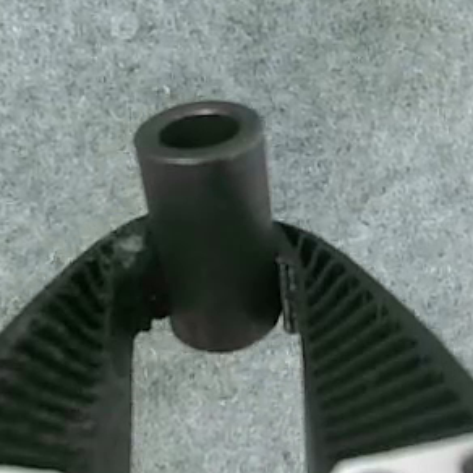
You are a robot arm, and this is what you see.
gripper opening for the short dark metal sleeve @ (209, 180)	2 centimetres
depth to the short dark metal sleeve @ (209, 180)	11 centimetres
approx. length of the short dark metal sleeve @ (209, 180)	4 centimetres
